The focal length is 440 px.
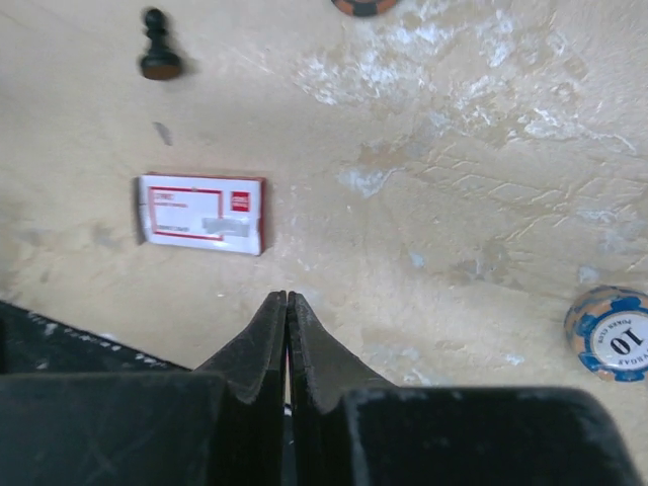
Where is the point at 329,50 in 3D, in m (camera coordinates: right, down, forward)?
(0.002, -0.090, 0.207)

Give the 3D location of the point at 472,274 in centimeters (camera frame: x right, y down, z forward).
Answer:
(7.2, 1.6, 22.0)

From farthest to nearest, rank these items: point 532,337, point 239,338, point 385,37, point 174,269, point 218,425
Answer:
point 174,269, point 532,337, point 385,37, point 239,338, point 218,425

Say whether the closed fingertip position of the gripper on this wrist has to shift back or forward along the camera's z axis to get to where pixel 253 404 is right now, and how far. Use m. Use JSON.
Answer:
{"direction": "back", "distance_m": 0.108}

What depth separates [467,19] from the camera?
0.193 metres

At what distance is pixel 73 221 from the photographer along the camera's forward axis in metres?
0.261

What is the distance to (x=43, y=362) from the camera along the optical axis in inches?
11.51

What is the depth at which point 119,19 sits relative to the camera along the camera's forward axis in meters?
0.223

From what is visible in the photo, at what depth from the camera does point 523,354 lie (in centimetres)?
22.5

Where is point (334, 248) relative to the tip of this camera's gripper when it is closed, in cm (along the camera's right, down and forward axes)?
(1.8, -2.5, 8.4)

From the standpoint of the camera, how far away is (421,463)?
30 millimetres

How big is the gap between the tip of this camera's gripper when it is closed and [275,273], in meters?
0.096

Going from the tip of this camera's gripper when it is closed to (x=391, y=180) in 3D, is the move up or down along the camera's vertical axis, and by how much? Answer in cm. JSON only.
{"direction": "up", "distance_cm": 5.8}

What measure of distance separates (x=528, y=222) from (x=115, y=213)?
0.222 meters

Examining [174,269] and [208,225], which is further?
[174,269]

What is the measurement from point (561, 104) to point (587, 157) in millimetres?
25

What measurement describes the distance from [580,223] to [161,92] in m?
0.214

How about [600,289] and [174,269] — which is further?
[174,269]

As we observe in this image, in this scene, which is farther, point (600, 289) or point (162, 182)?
point (162, 182)

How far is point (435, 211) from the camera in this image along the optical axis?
21.6 centimetres

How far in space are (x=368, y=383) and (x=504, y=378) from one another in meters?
0.183

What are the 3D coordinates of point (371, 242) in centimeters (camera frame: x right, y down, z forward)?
(2.3, 0.0, 22.6)

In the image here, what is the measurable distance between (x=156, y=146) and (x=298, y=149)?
81mm

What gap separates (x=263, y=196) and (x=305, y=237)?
0.100ft

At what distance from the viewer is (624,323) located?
19.6 centimetres

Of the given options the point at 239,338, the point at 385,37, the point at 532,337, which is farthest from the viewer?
the point at 532,337

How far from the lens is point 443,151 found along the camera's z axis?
8.18 inches
